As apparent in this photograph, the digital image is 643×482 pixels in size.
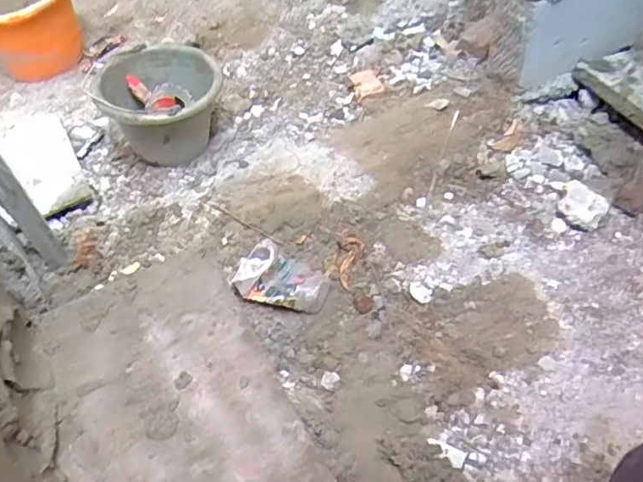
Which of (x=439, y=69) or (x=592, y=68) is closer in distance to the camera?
(x=592, y=68)

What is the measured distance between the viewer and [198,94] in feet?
3.763

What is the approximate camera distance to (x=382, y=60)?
1.353 m

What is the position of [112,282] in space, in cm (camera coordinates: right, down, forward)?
(-33.0, 6.5, 87.3)

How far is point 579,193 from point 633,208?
0.089 meters

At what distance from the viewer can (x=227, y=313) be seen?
827 mm

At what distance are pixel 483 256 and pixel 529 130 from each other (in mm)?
292

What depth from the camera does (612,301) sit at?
86.4 cm

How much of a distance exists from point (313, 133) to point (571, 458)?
0.708 metres

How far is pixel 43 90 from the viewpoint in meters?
1.319

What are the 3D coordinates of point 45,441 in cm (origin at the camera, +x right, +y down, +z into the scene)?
(-34.9, 25.3, 70.1)

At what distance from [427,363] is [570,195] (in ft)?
1.252

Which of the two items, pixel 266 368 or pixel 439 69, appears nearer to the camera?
pixel 266 368

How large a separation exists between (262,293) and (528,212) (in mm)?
469

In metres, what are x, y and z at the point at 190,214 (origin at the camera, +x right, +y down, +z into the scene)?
(-0.237, -0.048, 1.001)

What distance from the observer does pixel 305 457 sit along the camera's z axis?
69.8cm

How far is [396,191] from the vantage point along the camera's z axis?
1029 millimetres

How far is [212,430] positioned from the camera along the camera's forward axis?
72.8 cm

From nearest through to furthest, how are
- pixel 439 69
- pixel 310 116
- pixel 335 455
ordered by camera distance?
pixel 335 455, pixel 310 116, pixel 439 69

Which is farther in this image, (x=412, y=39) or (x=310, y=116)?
(x=412, y=39)

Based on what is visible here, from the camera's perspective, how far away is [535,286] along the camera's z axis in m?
0.891

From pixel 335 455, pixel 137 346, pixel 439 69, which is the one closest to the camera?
pixel 335 455

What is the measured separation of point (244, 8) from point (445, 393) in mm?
1199
